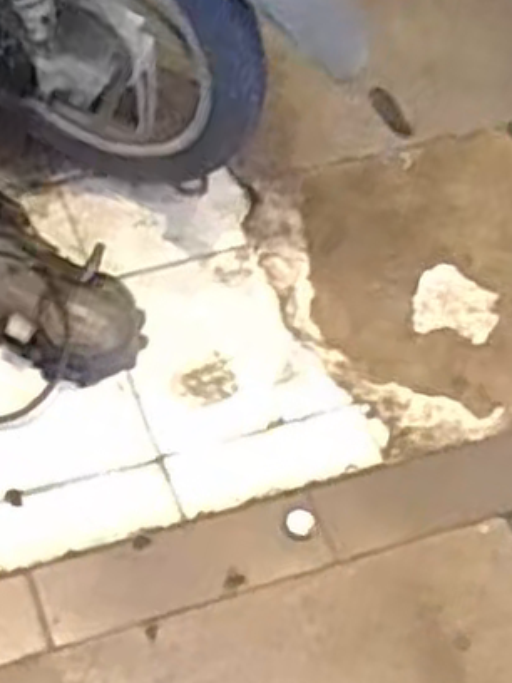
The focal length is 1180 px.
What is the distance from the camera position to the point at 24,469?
1.69m

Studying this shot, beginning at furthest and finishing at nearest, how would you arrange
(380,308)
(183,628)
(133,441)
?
(380,308), (133,441), (183,628)

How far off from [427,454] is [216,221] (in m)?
0.52

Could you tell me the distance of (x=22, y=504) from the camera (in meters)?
1.65

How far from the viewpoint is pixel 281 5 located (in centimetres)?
151.3

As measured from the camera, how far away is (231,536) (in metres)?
1.66

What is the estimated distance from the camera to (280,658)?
62.08 inches

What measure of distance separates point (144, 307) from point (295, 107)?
0.48 meters

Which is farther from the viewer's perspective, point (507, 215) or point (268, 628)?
point (507, 215)

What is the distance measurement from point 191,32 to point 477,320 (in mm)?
652

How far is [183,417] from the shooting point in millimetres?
1765

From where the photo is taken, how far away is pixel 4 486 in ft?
5.47

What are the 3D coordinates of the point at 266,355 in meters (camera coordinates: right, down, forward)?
(0.015, 0.023, 1.868)

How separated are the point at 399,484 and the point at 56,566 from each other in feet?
1.69

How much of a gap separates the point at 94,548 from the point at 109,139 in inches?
27.64

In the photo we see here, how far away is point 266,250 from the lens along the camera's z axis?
1980mm

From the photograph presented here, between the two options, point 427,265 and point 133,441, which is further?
point 427,265

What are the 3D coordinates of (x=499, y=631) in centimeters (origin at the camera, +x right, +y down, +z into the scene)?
(33.0, 39.8, 164.5)

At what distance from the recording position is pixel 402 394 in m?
1.85

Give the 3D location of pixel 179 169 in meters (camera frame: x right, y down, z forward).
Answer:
(-0.127, -0.281, 1.959)

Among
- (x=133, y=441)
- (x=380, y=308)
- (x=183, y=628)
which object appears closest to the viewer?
(x=183, y=628)

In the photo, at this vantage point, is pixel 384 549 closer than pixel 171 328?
Yes

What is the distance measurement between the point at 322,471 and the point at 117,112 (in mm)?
657
